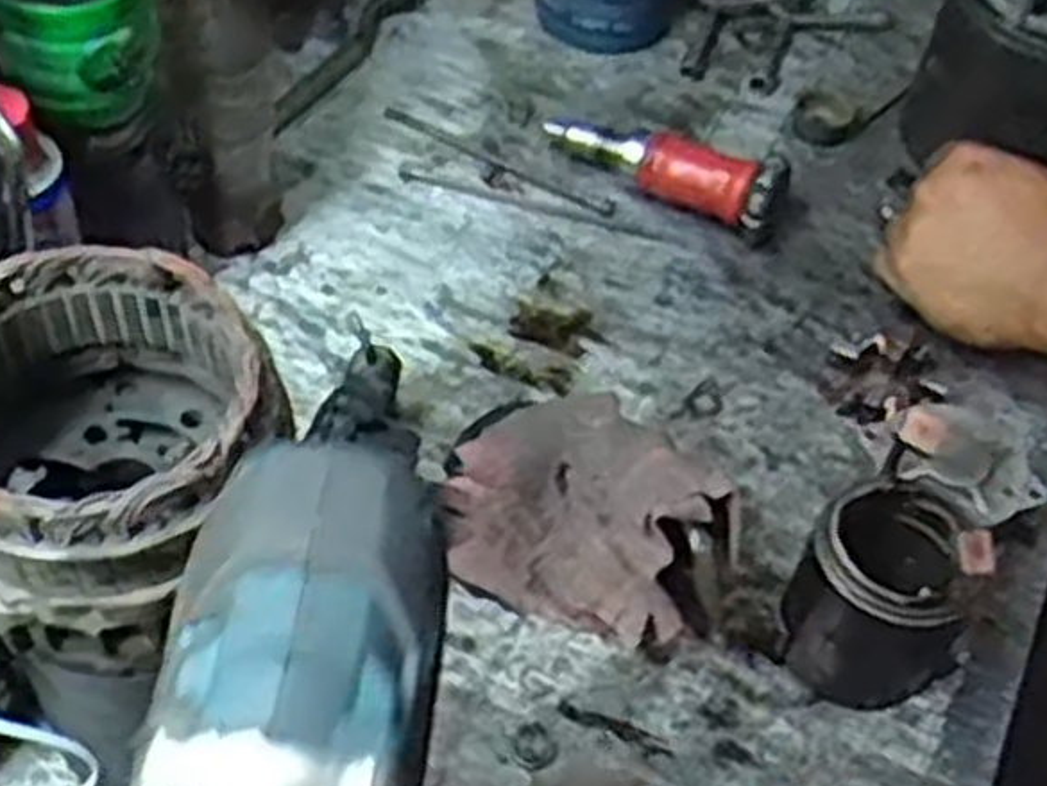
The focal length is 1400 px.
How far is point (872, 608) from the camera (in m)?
0.622
